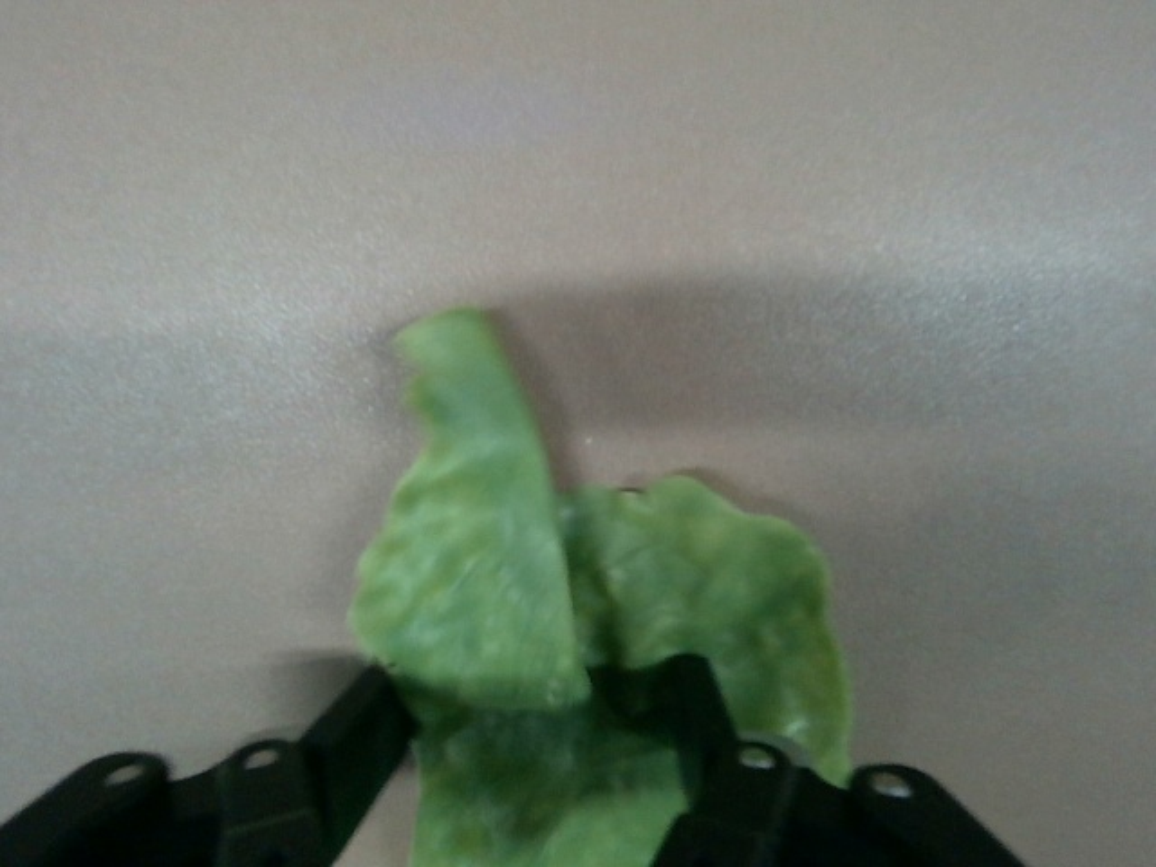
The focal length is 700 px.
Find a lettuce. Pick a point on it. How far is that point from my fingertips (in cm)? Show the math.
Where the fingertips would meet: pixel (539, 705), depth ≈ 16.4 cm
Lettuce: pixel (542, 596), depth ≈ 13.2 cm
Ahead = object depth - fingertip depth = 13.2 - 16.4 = -3.2 cm
Right of the fingertips ≈ 0.3 cm
Down from the fingertips ≈ -3.3 cm
Total distance = √(ahead² + right² + down²) = √((-3.2)² + 0.3² + (-3.3)²) = 4.6 cm
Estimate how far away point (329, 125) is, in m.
0.131
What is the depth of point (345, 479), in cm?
14.0
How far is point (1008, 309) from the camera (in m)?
0.142
